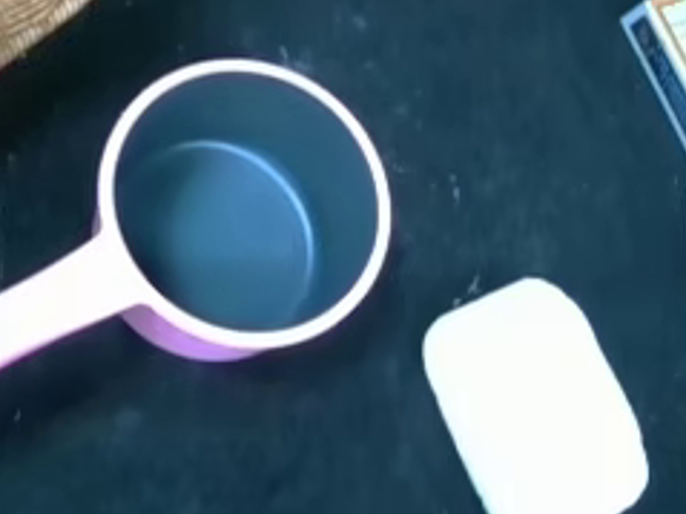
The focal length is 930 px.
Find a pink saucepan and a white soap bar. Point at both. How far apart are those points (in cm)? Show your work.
Pink saucepan: at (231, 257), depth ≈ 31.4 cm
White soap bar: at (523, 380), depth ≈ 31.4 cm
Offset in the image plane ≈ 10.8 cm
Depth offset = 31.4 - 31.4 = 0.0 cm
Distance = √(offset in the image plane² + depth offset²) = √(10.8² + 0.0²) = 10.8 cm
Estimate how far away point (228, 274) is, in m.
0.312
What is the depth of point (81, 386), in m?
0.291
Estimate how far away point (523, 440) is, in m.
0.309
